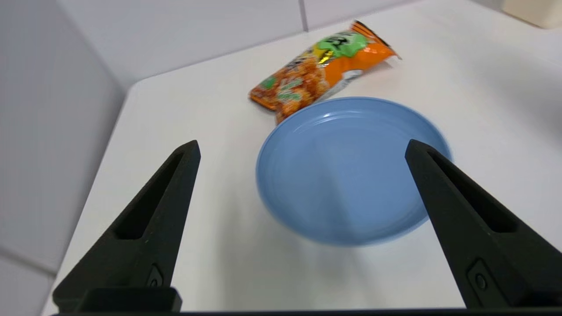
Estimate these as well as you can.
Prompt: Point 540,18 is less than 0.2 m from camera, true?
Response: no

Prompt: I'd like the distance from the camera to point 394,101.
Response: Point 394,101 has a depth from the camera of 0.37 m.

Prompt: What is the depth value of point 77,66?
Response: The range from the camera to point 77,66 is 0.45 m.

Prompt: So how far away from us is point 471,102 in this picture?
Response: Point 471,102 has a depth from the camera of 0.34 m.

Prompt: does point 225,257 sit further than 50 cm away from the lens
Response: no

